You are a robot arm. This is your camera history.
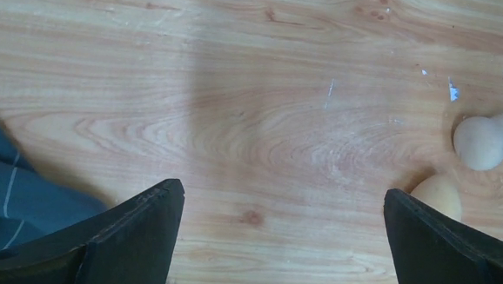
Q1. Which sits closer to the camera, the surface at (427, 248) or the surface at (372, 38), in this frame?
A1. Pretty sure it's the surface at (427, 248).

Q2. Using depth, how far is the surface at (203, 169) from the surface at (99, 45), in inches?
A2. About 4.1 inches, straight-line.

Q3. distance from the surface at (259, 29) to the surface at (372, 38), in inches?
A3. My estimate is 3.1 inches.

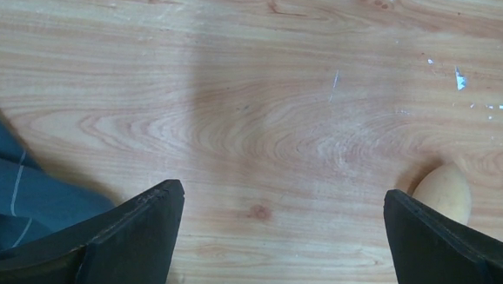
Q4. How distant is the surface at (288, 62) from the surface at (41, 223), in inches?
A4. Best guess: 7.2 inches.

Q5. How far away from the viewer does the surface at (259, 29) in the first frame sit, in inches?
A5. I'd say 9.8 inches.

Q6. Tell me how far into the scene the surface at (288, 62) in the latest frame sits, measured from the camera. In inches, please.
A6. Around 9.9 inches.

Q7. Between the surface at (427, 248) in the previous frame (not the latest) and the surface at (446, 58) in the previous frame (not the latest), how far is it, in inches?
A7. Around 8.0 inches, point to point.

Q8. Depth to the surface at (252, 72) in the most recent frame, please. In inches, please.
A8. Maybe 9.9 inches.

